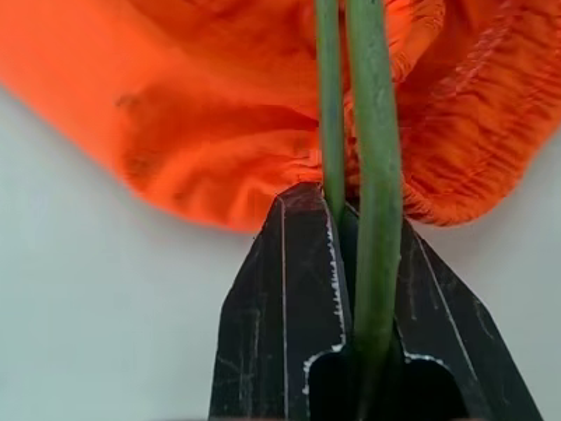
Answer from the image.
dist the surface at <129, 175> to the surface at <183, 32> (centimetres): 3
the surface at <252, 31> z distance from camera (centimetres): 12
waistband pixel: <523, 46>
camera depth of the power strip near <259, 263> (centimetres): can't see any power strip
